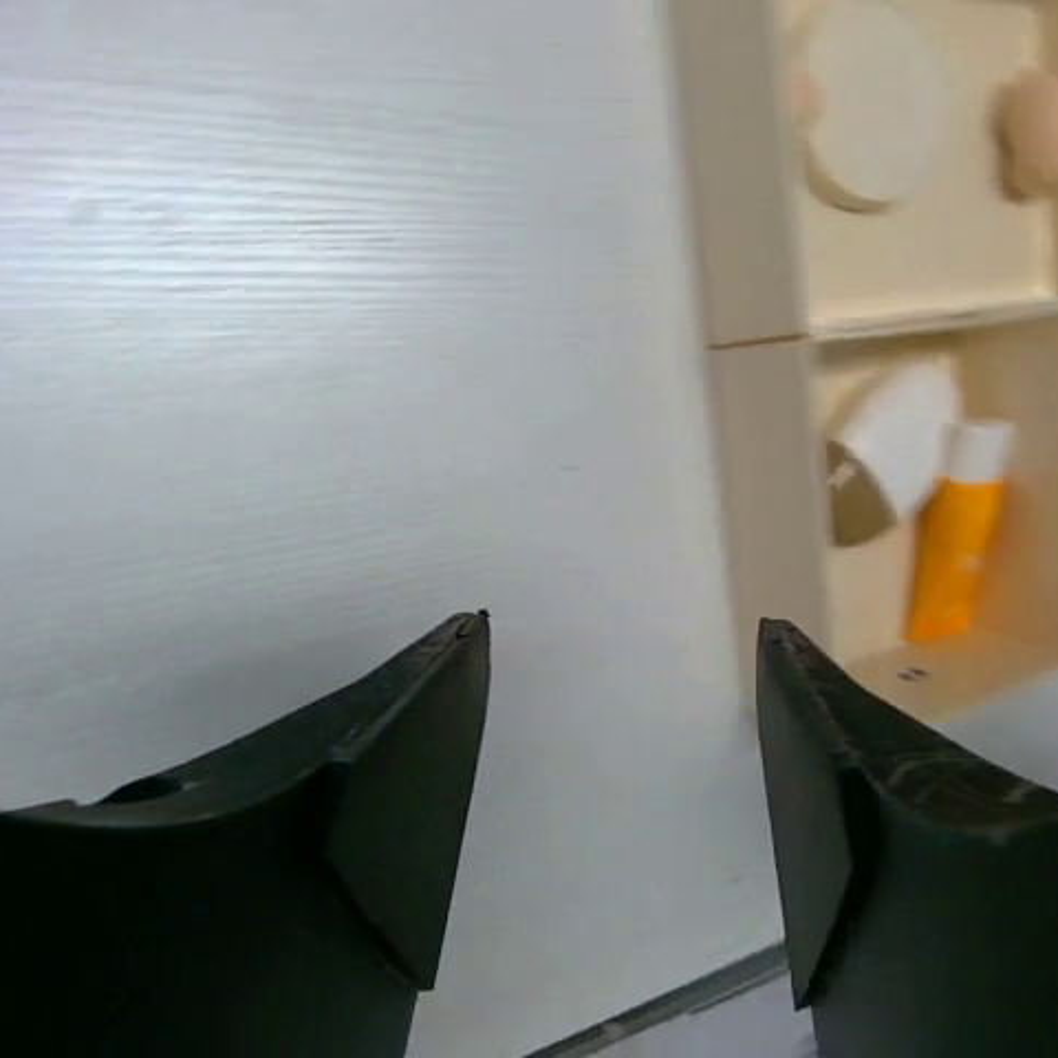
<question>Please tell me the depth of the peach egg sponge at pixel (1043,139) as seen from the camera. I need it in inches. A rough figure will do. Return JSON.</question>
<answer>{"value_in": 16}</answer>
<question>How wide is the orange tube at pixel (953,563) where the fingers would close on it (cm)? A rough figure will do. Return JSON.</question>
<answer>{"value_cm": 4}</answer>
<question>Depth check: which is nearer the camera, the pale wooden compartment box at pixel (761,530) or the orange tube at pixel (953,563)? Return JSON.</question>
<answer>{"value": "pale wooden compartment box"}</answer>
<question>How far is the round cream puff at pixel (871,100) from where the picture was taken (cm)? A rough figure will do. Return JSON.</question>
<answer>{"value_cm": 38}</answer>
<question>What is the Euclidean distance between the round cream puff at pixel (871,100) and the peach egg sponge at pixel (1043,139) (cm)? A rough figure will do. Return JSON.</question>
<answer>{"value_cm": 10}</answer>
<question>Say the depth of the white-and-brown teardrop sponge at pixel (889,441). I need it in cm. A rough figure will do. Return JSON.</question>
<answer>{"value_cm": 39}</answer>
